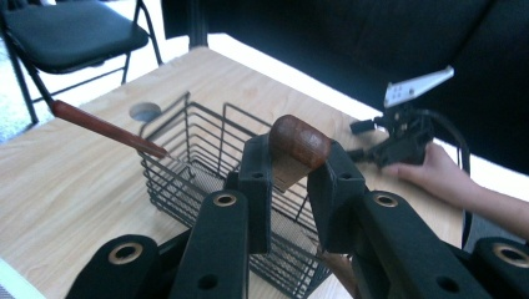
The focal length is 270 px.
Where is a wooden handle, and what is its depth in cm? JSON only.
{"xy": [65, 111], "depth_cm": 18.2}
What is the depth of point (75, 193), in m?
0.335
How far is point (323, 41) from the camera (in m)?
1.284
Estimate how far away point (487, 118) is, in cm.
107.8
